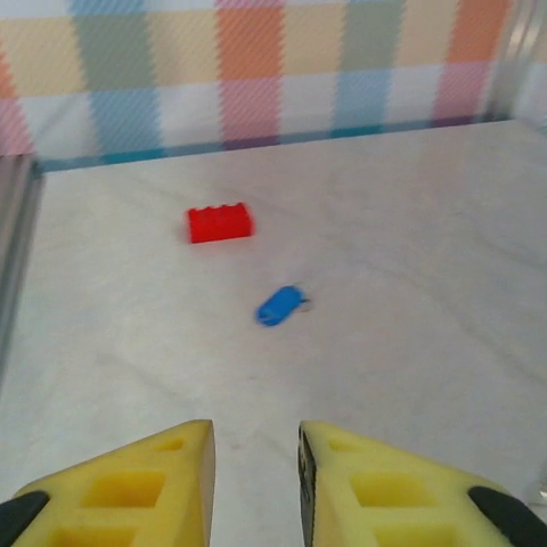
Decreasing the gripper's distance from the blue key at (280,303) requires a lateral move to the right.
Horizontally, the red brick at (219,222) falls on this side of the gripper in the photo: left
